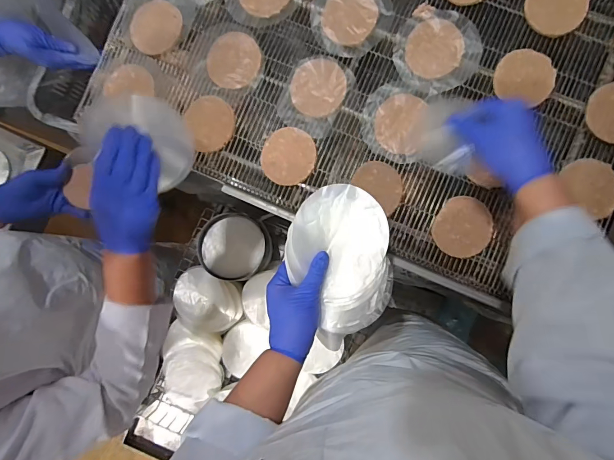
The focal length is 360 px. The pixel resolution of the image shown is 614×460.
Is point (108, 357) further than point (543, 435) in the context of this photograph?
Yes

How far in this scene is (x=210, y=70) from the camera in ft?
1.864

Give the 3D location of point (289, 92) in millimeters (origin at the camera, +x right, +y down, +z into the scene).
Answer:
(-25, -208, 549)

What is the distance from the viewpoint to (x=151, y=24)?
0.581 meters

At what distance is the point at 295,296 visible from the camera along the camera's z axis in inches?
17.16

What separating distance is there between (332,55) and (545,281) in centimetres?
42.2

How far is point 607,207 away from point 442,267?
23.6 centimetres

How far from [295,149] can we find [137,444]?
0.797m

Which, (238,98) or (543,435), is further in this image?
(238,98)

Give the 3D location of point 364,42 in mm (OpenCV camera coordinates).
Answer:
(87, -283, 544)

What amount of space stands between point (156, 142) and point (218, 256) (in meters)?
0.351

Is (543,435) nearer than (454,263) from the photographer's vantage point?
Yes

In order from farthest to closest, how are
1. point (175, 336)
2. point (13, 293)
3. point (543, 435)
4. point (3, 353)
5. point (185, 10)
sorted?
point (175, 336) > point (185, 10) > point (13, 293) > point (3, 353) > point (543, 435)

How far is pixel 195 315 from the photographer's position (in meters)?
0.814

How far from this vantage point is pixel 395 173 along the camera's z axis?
1.699 feet

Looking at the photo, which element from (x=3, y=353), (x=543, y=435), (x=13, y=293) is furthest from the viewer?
(x=13, y=293)

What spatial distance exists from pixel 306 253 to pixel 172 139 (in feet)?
0.771

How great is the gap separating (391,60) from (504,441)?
1.657ft

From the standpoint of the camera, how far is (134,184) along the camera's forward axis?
45.7 cm

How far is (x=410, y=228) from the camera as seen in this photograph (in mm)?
519

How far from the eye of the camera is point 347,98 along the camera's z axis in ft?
1.767

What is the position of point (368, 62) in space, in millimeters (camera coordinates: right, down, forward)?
(94, -253, 542)

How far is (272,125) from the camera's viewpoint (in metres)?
0.556
